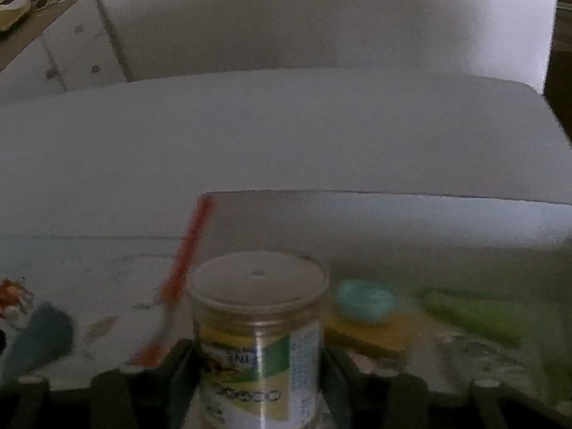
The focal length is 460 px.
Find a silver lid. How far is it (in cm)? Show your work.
Location: (244, 280)
Endpoints: (188, 283), (328, 280)
Span in the image = √((328 − 188)² + (283 − 280)²) = 140 px
Real span ≈ 3.8 cm
Depth = focal length × real span ÷ span in the image = 460 × 3.8 ÷ 140 = 12.5 cm
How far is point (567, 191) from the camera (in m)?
0.38
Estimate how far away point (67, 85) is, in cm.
104.9
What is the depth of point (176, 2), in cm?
114.0
